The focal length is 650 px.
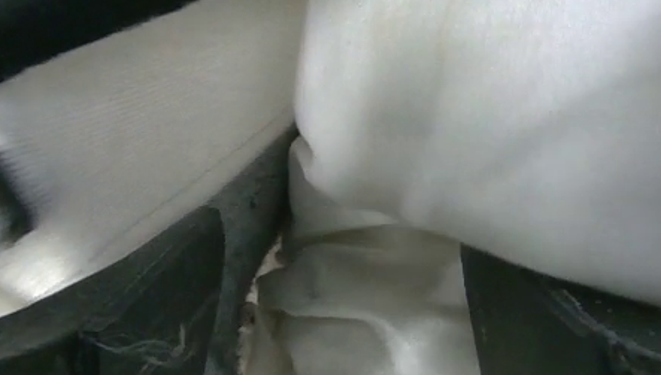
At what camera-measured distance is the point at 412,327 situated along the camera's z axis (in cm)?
14.1

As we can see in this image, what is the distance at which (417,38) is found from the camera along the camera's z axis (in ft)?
0.305

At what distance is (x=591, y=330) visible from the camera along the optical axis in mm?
77

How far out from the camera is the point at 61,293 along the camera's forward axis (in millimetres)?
95

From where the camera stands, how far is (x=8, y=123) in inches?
3.82

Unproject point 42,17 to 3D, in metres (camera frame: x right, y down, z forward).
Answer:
(-0.040, -0.023, 0.088)

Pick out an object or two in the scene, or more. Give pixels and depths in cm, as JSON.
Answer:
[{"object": "pillow", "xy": [543, 75], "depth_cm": 8.7}]

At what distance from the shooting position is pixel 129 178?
0.107 metres

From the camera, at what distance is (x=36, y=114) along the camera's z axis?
0.318 feet

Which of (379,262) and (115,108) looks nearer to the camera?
(115,108)

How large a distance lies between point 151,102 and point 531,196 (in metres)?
0.059

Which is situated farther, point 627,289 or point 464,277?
point 464,277

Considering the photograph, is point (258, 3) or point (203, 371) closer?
point (258, 3)

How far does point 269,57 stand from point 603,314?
0.204ft

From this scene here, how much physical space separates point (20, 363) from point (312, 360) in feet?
0.306

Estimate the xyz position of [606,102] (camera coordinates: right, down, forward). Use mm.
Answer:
(37, -11, 84)

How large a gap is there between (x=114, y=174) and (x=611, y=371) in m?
0.077

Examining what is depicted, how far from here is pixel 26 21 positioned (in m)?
0.088
